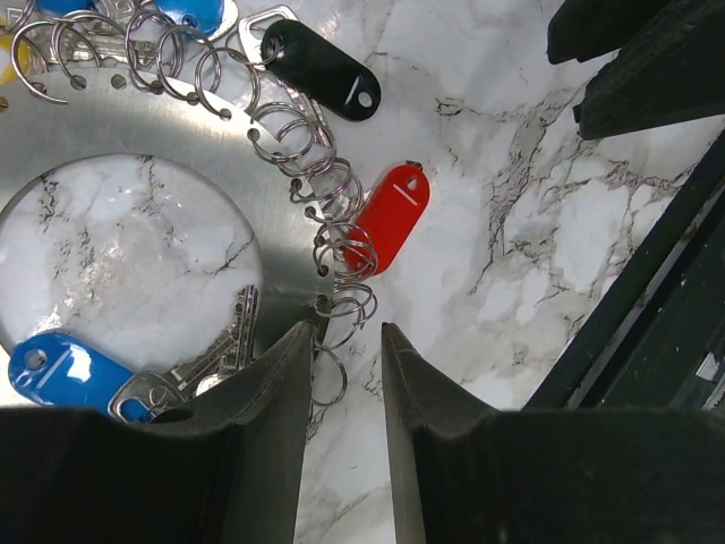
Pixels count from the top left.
From the camera's view, is it untrue that the blue key located at <53, 368> is not to the left of the red tag located at <393, 210>?
yes
Turn this picture through a full turn: is the blue key located at <53, 368> then on the right or left of it?
left
Suppose the yellow tag located at <26, 59> is to be moved into the red tag located at <393, 210>'s column of the photo. Is the needed shift toward the left?
no
